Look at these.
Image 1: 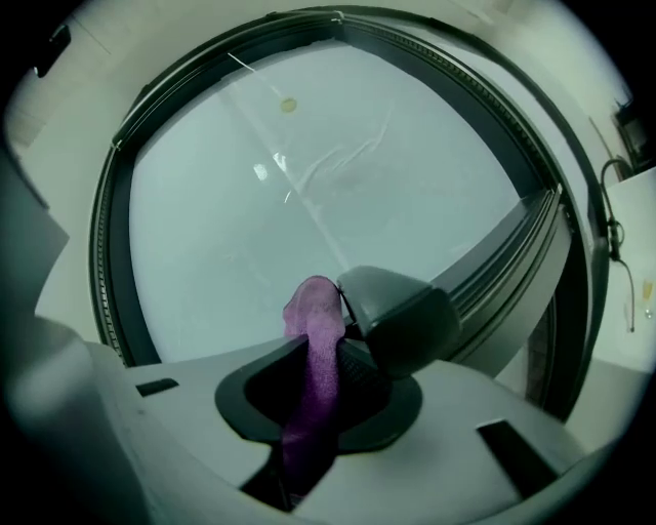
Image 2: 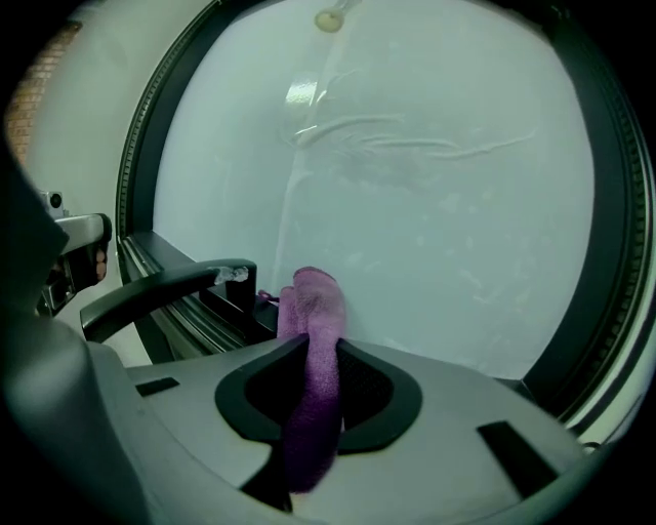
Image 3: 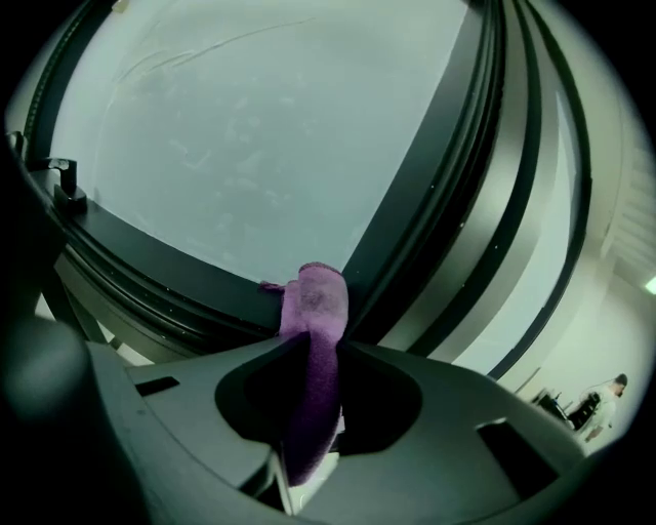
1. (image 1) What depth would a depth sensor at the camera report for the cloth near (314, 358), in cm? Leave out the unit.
10
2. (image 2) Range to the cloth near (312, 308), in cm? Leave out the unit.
11
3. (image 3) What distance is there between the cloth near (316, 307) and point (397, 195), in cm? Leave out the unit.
11
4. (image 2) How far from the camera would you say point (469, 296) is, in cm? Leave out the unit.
11
